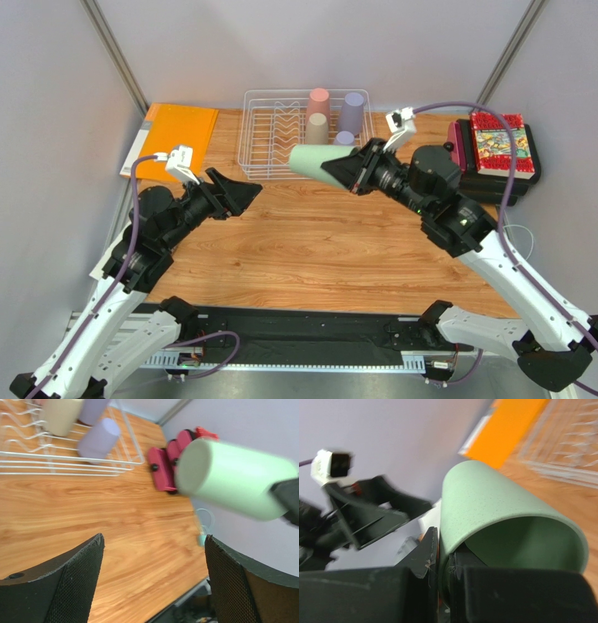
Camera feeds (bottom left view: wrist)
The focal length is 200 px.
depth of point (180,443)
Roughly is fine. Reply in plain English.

That's 72 cm.

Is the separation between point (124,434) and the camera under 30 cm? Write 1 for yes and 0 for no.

0

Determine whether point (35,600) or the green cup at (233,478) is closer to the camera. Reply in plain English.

Point (35,600), I think.

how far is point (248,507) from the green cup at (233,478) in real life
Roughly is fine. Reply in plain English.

It's about 5 cm.

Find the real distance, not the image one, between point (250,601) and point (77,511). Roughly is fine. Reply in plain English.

About 47 cm apart.

